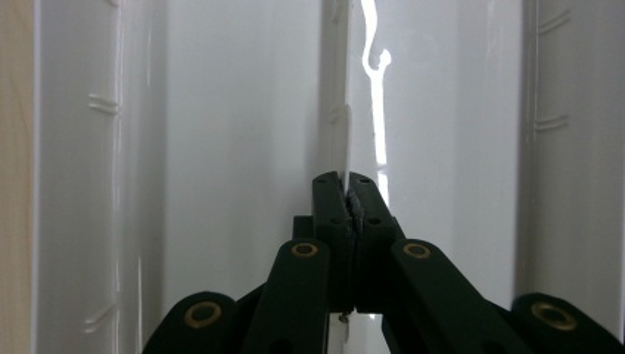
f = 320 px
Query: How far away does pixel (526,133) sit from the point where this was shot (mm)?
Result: 198 mm.
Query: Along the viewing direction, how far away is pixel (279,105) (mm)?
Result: 189 mm.
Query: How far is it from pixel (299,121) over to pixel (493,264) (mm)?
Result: 148 mm.
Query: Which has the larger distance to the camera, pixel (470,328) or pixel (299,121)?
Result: Pixel (299,121).
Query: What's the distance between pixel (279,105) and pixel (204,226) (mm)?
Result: 83 mm.
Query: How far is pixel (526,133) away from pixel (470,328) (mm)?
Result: 188 mm.
